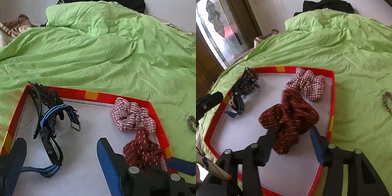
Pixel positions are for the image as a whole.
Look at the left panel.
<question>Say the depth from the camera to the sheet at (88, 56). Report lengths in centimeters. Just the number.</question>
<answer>43</answer>
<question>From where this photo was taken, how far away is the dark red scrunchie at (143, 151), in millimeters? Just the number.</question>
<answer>204</answer>
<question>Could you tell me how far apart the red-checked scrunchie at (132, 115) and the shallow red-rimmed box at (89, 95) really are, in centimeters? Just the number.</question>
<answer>9</answer>
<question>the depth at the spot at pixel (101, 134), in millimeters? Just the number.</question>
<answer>242</answer>
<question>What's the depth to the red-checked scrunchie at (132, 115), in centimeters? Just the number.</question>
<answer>25</answer>
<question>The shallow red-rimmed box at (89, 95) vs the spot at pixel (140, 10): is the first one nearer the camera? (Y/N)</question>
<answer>Y.</answer>
